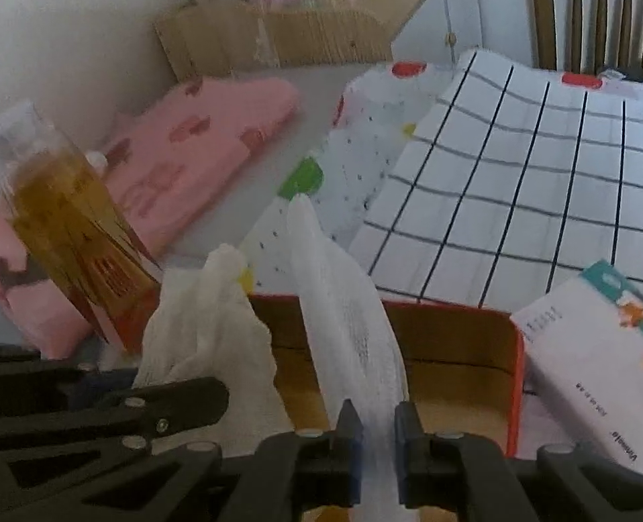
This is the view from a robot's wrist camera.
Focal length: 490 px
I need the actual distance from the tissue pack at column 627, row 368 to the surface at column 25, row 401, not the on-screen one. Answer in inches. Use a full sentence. The straight-line distance between the tissue pack at column 627, row 368 and the surface at column 25, row 401 is 10.4 in.
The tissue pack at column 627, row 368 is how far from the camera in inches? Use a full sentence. The range from the camera to the tissue pack at column 627, row 368 is 8.3 in.
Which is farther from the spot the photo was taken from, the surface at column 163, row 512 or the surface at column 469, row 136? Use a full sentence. Out of the surface at column 163, row 512 and the surface at column 469, row 136, the one further from the camera is the surface at column 469, row 136.
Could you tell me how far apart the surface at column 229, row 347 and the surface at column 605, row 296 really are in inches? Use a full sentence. From the surface at column 229, row 347 to the surface at column 605, row 296 it is 7.9 in.
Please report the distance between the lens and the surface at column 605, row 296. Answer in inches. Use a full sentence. The camera sees the surface at column 605, row 296 at a depth of 9.6 in.
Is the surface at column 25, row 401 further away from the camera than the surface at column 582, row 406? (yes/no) no
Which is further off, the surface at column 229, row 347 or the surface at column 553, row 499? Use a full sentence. Of the surface at column 229, row 347 and the surface at column 553, row 499, the more remote from the camera is the surface at column 229, row 347.
